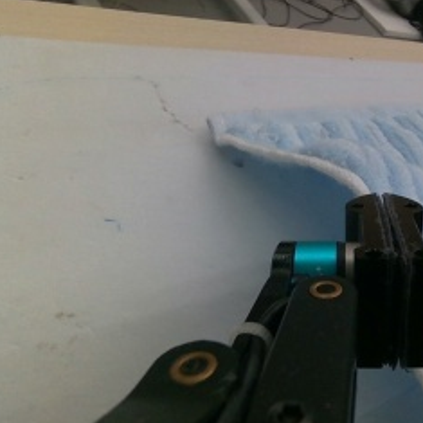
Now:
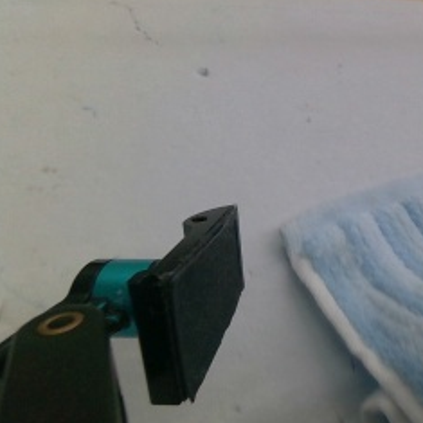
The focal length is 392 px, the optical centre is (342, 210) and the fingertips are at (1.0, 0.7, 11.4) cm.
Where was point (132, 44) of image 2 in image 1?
[157, 129]
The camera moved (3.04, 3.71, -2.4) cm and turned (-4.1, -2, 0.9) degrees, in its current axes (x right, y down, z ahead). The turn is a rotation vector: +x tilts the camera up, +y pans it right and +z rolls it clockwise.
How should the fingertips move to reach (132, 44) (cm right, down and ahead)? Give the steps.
Same point in image 1: (157, 129)
Lens distortion: small
Corrected for the turn = (157, 129) rotated by (4.1, 2, -0.9) degrees = (169, 104)
Parallax in y = 104 - 44 = 60 px
Pixels from centre = 104 - 210 = -106 px
Depth = (focal length × move down - pixels from centre × move ahead) / parallax = (392 × 3.71 - (-106) × (-2.4)) / 60 = (1454.32 - 254.4) / 60 = 1199.92 / 60 = 20.0 cm
Right of the camera ≈ -10.8 cm
Down from the camera ≈ -8.6 cm
From the fingertips = (right, down, depth) - fingertips = (-10.8, -8.6, 20.0) - (1.0, 0.7, 11.4) = (-11.8, -9.3, 8.6) cm
Between the fingers? no
